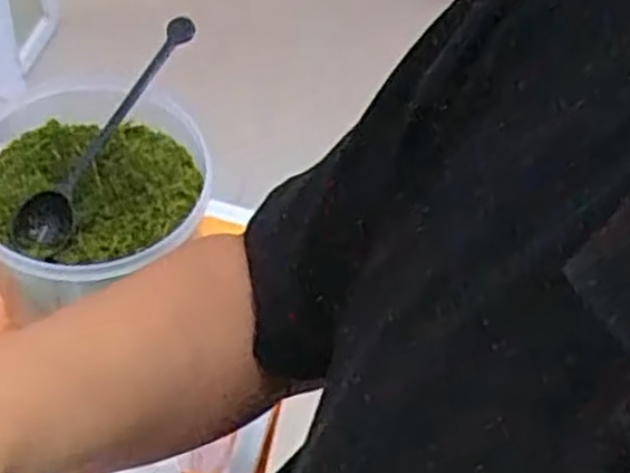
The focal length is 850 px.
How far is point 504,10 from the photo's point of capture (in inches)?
12.29

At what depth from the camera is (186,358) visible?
14.30 inches

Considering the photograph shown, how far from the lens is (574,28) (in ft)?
1.04

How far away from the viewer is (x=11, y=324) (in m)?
0.61

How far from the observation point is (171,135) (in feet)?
1.95

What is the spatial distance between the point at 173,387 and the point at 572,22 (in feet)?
0.68

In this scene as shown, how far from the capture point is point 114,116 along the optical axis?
0.59m

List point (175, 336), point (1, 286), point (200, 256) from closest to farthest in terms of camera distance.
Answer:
point (175, 336) < point (200, 256) < point (1, 286)

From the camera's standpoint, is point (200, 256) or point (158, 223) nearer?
point (200, 256)

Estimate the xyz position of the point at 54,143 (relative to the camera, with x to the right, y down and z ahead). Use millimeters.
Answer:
(-187, -67, 594)

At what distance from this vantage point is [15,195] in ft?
1.88

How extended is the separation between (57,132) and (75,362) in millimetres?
314

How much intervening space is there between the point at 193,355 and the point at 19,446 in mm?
104

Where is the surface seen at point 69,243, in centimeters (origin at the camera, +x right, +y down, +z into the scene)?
(-16.7, 0.5, 56.1)

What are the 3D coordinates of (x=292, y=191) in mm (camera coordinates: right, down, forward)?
(-12, -23, 448)

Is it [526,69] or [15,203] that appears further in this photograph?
[15,203]

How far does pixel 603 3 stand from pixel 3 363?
248 millimetres

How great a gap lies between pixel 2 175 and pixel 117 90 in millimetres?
100

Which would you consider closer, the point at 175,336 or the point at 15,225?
the point at 175,336

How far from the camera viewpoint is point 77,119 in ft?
1.97

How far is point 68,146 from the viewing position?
59.6 centimetres

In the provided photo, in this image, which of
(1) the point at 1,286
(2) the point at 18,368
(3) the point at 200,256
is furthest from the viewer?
(1) the point at 1,286

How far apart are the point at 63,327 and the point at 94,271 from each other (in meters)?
0.17
